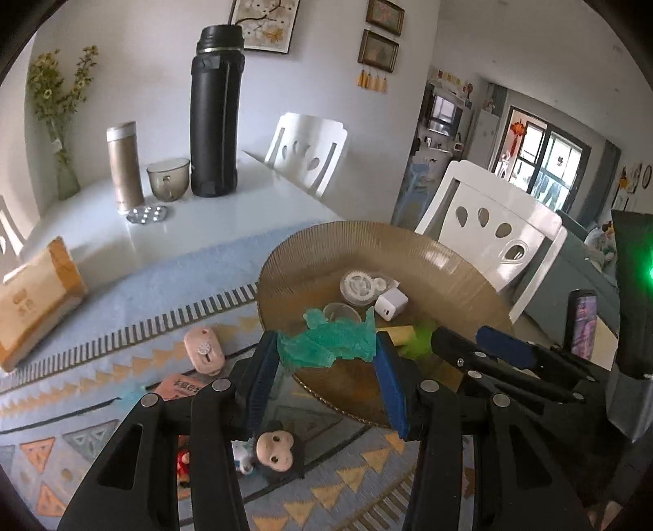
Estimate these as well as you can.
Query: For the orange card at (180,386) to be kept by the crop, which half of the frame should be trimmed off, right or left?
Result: right
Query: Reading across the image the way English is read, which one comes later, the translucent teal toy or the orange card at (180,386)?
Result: the translucent teal toy
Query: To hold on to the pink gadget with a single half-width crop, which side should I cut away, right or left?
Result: right
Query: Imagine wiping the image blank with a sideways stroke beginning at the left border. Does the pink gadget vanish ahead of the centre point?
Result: yes
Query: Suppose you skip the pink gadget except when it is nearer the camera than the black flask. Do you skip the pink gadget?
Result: no
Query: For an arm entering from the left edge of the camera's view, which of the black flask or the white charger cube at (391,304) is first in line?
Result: the black flask
